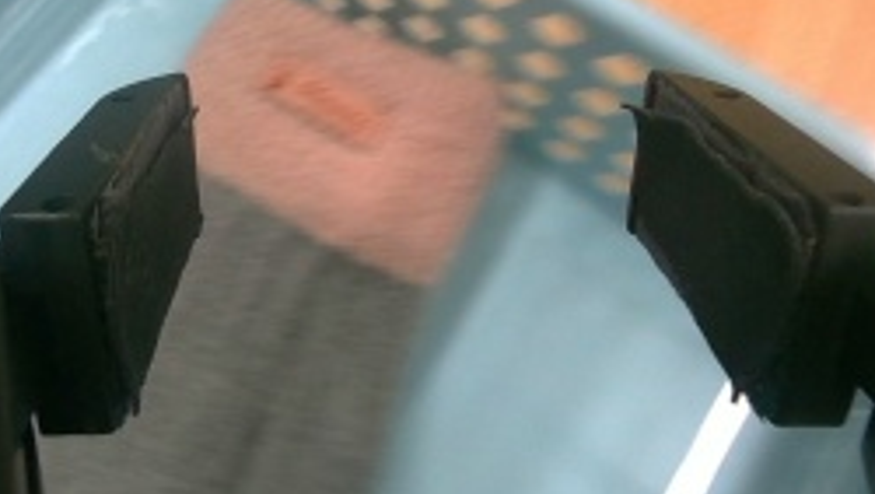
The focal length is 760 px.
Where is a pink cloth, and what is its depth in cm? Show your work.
Position in the image: (348, 127)
Edge pixels: (296, 221), (375, 37)
Apparent span = sqrt((375 - 296)**2 + (221 - 37)**2) = 200 px
Actual span ~ 5.1 cm
Distance from the camera = focal length * actual span / apparent span = 760 * 5.1 / 200 = 19.4 cm
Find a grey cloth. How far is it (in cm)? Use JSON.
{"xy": [250, 443], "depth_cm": 16.9}
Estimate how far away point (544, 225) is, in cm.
21.0
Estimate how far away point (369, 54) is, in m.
0.193
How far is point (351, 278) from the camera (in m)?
0.175
